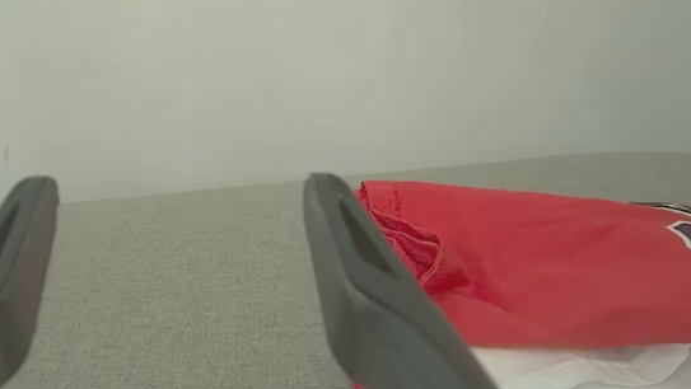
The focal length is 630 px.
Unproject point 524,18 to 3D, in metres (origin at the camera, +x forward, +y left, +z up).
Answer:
(0.600, -0.155, 0.158)

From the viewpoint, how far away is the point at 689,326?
0.916ft

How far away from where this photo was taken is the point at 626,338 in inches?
11.04

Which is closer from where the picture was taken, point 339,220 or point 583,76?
point 339,220

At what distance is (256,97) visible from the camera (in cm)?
60.0

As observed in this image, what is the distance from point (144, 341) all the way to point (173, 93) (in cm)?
33.2

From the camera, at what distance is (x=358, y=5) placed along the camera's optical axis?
0.577 m

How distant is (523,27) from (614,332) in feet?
1.261

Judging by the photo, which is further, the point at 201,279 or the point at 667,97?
the point at 667,97

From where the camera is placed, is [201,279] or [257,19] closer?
[201,279]

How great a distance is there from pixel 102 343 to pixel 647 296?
0.823 ft

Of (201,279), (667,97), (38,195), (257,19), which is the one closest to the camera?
(38,195)

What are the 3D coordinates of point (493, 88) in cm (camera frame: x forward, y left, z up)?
(62.1, -13.2, 9.9)

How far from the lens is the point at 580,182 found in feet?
1.583

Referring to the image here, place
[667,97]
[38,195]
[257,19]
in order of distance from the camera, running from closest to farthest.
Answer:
[38,195]
[257,19]
[667,97]

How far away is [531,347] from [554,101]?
39.5 cm

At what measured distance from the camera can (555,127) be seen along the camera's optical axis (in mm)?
643

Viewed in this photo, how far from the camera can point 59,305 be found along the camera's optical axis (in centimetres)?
34.3

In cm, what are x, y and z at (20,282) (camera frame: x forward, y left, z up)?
(8.1, 4.5, -1.3)

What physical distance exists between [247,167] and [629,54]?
0.361 m

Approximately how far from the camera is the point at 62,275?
37.2cm

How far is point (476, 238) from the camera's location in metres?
0.318

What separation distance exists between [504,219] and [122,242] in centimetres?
24.3
